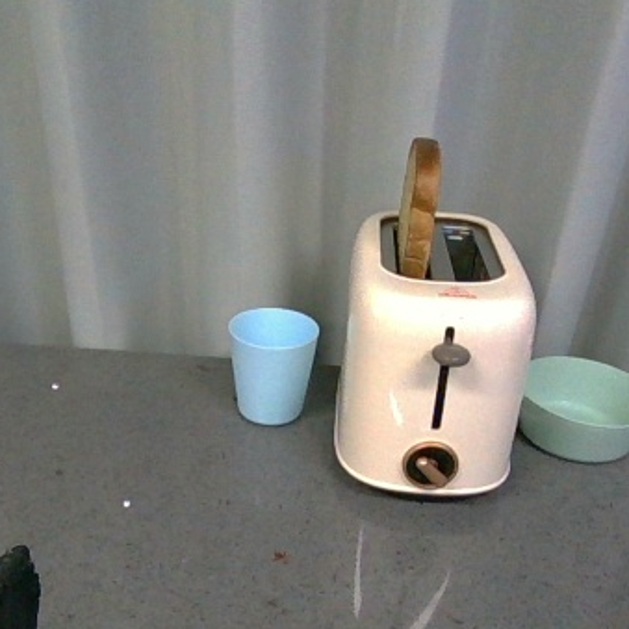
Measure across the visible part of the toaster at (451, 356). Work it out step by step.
Real span ≈ 12.5 cm
Edge pixels: (346, 345), (527, 364)
Apparent span = sqrt((527 - 346)^2 + (364 - 345)^2) = 182 px
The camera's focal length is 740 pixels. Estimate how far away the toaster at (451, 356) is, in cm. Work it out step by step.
Distance from the camera = focal length * real span / apparent span = 740 * 12.5 / 182 = 50.8 cm
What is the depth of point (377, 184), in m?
0.67
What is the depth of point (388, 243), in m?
0.58
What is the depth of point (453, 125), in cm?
63.6
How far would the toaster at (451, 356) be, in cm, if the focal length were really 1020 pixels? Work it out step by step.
Distance from the camera = focal length * real span / apparent span = 1020 * 12.5 / 182 = 70.1 cm
